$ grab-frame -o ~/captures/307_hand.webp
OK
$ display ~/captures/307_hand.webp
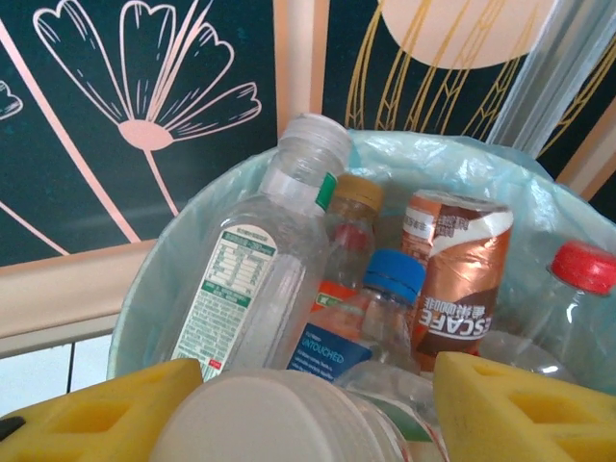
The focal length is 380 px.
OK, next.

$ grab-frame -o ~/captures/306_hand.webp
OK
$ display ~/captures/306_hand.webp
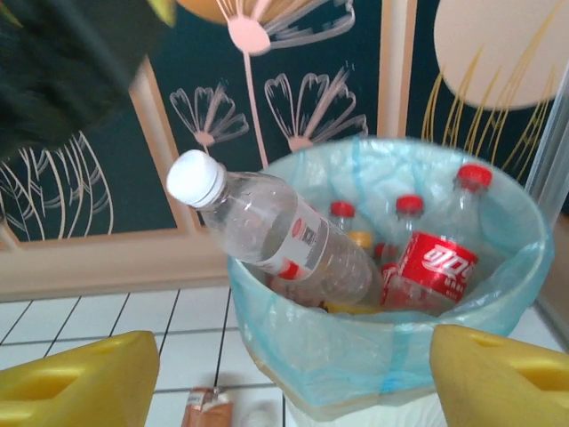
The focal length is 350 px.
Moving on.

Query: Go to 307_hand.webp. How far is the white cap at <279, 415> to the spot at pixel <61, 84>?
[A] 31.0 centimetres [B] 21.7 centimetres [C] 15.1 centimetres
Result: [A] 31.0 centimetres
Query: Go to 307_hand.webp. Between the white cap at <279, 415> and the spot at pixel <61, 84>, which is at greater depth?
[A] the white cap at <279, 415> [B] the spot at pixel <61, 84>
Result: [B] the spot at pixel <61, 84>
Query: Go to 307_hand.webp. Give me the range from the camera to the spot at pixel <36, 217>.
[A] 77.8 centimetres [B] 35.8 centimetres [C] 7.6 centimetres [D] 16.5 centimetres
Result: [B] 35.8 centimetres
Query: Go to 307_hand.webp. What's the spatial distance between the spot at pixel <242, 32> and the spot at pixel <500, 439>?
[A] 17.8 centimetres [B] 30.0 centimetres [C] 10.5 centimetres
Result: [B] 30.0 centimetres
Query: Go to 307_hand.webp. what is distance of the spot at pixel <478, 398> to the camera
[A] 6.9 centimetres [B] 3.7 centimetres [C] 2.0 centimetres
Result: [A] 6.9 centimetres
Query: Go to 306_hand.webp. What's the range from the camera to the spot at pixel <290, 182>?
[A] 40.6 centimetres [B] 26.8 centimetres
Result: [A] 40.6 centimetres
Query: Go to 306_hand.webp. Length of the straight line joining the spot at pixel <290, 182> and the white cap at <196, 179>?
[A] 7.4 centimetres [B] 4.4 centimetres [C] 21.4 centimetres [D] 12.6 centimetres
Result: [C] 21.4 centimetres
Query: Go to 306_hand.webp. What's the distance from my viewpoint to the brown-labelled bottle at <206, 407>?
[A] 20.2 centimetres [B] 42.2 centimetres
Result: [B] 42.2 centimetres
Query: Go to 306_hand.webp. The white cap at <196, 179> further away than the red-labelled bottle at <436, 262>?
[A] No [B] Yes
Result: [A] No
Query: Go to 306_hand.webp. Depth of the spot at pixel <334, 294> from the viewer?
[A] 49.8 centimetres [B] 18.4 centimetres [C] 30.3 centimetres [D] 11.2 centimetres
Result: [C] 30.3 centimetres
